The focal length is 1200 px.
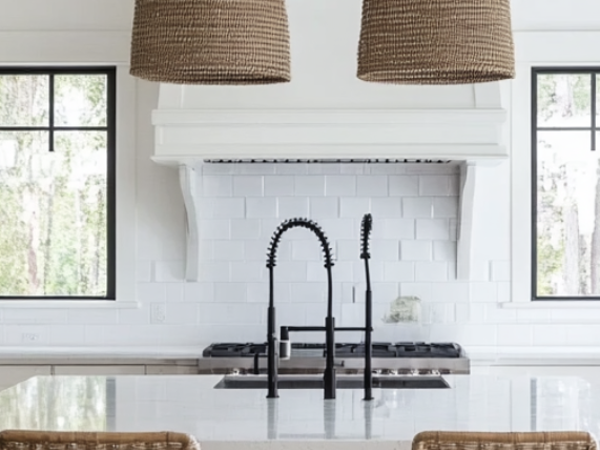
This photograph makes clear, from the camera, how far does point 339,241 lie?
228 inches

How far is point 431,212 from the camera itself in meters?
5.79

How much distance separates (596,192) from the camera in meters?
5.86

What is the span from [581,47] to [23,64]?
8.80 feet

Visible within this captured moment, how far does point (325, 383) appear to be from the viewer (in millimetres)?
3520

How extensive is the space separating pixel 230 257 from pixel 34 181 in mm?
1033

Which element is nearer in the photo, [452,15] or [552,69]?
[452,15]

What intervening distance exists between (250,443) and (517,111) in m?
3.46

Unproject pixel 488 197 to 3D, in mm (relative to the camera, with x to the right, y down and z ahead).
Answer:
(914, -134, 5811)

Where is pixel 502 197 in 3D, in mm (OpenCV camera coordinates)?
(986, -134, 5811)

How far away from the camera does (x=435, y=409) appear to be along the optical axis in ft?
10.4

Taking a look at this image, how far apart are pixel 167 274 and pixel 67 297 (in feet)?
1.68

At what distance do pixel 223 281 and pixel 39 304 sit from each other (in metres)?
0.90

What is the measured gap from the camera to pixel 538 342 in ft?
18.9

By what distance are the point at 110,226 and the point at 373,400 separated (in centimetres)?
276

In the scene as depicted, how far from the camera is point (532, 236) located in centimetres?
582

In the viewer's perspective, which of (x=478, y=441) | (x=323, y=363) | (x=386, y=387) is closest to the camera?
(x=478, y=441)

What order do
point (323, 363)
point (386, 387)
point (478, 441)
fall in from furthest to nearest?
point (323, 363) > point (386, 387) > point (478, 441)

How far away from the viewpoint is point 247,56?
281cm

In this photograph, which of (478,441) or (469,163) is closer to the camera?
(478,441)

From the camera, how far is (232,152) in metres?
5.30

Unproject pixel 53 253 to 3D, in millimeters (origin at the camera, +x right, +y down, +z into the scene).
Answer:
(-1205, 145, 5935)

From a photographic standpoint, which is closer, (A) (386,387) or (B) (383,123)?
(A) (386,387)
